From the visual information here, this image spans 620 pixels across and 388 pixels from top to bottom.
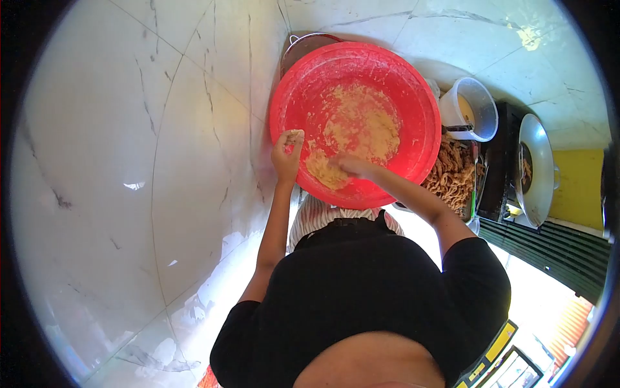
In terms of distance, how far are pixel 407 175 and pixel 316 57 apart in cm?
39.9

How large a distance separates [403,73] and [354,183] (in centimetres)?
35.7

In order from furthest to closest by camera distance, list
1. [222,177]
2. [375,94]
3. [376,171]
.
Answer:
[375,94], [376,171], [222,177]

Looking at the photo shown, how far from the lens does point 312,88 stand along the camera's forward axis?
0.549 m

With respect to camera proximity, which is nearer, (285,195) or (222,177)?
(222,177)

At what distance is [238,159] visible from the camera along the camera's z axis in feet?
1.214

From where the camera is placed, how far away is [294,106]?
53.5 cm

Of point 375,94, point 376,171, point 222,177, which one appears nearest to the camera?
point 222,177

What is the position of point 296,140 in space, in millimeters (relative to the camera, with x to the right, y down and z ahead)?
(-38, -108, 419)

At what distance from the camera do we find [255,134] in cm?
43.4

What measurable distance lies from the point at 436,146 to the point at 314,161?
33.4cm

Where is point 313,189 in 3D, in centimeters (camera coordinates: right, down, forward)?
(-0.1, -0.3, 48.0)

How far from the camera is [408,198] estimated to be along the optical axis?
39.8 cm

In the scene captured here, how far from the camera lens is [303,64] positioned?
0.434 meters

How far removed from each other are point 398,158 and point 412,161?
70mm

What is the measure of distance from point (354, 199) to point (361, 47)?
408 millimetres

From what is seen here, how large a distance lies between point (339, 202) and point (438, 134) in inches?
12.58

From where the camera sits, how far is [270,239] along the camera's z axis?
0.420m

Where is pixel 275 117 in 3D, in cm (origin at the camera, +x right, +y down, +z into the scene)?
(-9.4, -18.2, 46.2)

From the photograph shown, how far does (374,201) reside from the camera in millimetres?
477

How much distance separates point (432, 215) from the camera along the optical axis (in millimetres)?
357

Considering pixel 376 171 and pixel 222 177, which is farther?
pixel 376 171
